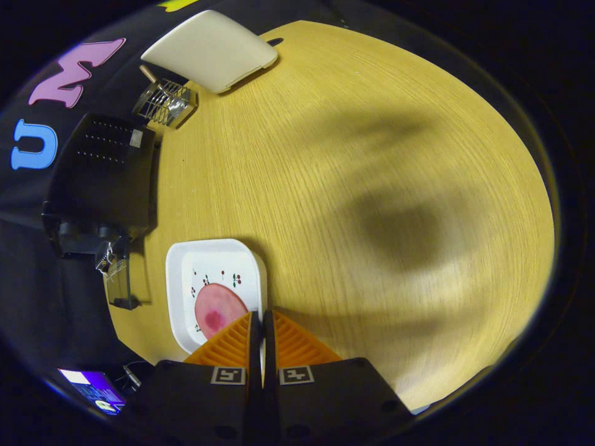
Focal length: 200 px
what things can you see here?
a wooden table, a white dish with cherry prints and a pink round item in it, a black box-like appliance, a metal rack, a white rounded object, colourful letters, a lit screen and the gripper.

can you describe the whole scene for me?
a gripper with orange ribbed fingers is over a light wood-grain table, seen through a wide fisheye lens. along the left side there's a black appliance, a metal rack, a white rounded item and a white dish with a pink round thing in it. behind them is a dark backdrop with colourful letters.

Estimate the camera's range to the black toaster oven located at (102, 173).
I'd say 19.2 cm.

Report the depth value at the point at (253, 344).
Somewhere near 9.2 cm.

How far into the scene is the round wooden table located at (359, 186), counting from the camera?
Close to 14.2 cm.

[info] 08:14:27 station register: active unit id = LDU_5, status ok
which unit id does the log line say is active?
LDU_5

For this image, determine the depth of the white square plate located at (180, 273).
I'd estimate 21.1 cm.

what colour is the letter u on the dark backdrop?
light blue

